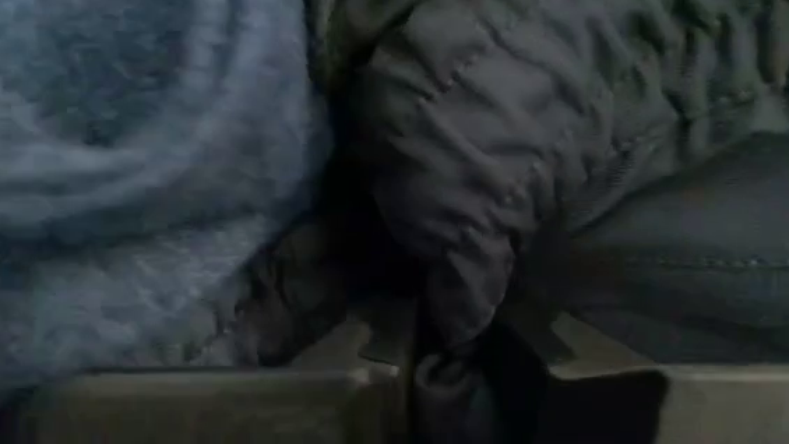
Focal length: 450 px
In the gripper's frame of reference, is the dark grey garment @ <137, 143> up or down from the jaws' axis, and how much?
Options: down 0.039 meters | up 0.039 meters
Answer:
up 0.039 meters
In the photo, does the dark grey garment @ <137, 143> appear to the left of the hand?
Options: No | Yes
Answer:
Yes
